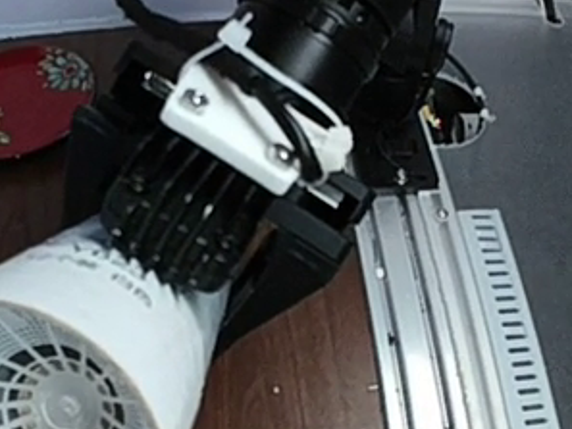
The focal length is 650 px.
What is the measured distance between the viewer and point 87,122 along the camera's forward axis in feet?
0.698

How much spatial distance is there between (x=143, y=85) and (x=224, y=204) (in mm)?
84

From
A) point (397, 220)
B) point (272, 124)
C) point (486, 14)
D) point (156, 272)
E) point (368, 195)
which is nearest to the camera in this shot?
point (156, 272)

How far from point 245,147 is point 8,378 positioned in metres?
0.077

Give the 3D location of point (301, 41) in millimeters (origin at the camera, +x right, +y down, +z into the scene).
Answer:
(6, -57, 210)

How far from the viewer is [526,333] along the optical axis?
0.471 m

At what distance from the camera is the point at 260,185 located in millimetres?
158

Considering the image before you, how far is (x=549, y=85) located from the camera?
2.108 feet

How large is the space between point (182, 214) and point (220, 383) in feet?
1.039

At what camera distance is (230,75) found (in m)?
0.171

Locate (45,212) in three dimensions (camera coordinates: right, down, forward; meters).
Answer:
(-0.201, -0.002, 0.517)

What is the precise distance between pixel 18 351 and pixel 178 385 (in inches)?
1.42

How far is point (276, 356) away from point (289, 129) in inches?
12.51

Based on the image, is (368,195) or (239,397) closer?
(368,195)

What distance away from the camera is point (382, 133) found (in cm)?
56.1

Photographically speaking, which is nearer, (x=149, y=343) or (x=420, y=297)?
(x=149, y=343)

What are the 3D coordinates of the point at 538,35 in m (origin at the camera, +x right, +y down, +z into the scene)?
(0.294, -0.204, 0.694)

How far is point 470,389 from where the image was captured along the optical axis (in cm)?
44.3

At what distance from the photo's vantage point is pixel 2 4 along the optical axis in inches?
27.13

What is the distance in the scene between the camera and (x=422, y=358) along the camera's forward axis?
458mm

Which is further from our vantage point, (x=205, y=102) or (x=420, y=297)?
(x=420, y=297)

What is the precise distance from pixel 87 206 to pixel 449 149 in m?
0.420

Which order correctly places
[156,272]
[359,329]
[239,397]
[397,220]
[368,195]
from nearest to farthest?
[156,272] < [368,195] < [239,397] < [359,329] < [397,220]
